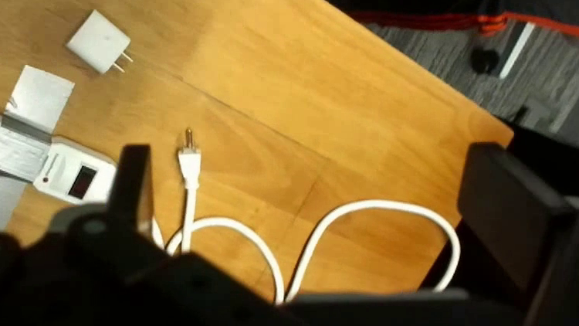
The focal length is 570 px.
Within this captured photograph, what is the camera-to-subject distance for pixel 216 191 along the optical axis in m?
0.607

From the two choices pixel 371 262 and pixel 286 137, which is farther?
pixel 371 262

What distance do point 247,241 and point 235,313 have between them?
0.565 meters

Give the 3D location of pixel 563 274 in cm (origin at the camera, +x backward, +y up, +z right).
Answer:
(-9.7, -1.8, 4.3)

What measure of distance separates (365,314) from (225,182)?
0.521 meters

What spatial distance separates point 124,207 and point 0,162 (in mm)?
427

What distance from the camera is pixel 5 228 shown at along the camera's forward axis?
0.527m

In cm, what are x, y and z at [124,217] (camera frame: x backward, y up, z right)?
(-11.3, -1.1, -3.4)

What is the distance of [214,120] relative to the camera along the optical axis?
581 millimetres

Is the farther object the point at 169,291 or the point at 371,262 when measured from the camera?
the point at 371,262

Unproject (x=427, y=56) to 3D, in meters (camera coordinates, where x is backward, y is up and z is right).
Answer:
(-1.718, 0.314, 0.400)

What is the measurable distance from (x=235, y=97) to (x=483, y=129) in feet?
1.071

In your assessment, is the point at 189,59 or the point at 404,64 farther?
the point at 404,64

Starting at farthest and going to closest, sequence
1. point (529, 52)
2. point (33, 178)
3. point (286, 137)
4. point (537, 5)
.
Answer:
point (529, 52) → point (537, 5) → point (286, 137) → point (33, 178)

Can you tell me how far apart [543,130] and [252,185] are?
65.59 inches

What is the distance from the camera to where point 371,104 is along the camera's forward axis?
652 mm

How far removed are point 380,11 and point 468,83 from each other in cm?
70.4

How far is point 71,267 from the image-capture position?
0.105 metres

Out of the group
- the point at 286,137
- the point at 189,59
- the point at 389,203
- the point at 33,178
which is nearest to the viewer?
the point at 33,178

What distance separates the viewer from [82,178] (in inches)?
20.27

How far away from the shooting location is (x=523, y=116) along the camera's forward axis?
6.494 ft

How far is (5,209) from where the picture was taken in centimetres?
52.1

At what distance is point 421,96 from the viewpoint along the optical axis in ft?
2.212
